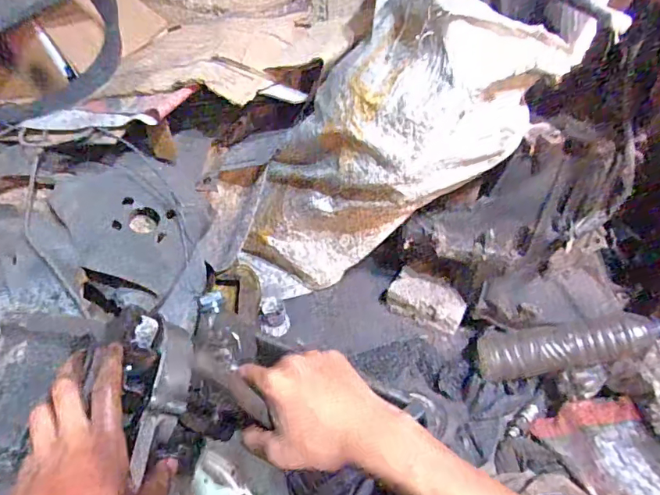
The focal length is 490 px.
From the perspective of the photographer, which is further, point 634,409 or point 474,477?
point 634,409

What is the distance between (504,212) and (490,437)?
40.8 centimetres

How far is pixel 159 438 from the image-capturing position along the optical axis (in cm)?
34.0

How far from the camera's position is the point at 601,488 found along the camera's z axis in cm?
79.3

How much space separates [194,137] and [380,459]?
2.488 feet

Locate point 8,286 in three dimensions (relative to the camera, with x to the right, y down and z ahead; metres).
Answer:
(-0.562, 0.069, 0.843)

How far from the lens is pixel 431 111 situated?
2.253ft

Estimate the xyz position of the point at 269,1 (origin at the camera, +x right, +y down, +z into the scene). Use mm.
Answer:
(-147, -602, 1175)

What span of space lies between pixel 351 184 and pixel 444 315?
0.39m

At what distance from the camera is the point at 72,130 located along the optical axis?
0.87 metres

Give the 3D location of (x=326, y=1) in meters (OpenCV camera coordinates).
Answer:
(-0.009, -0.562, 1.104)

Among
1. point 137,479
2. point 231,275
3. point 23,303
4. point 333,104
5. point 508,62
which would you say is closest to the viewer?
point 137,479

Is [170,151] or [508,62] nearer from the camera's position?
[508,62]

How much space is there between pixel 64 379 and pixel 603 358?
33.40 inches

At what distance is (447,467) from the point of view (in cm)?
31.7

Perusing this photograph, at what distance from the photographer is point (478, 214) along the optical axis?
0.94m

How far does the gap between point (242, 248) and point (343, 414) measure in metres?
0.71

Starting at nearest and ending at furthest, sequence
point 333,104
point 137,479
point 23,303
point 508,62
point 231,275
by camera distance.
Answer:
point 137,479, point 508,62, point 333,104, point 23,303, point 231,275

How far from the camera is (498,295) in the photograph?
3.200 feet

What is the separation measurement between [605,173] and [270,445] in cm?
73.3

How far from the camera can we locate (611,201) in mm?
834

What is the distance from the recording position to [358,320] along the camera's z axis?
3.696 feet

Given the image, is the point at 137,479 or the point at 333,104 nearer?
the point at 137,479
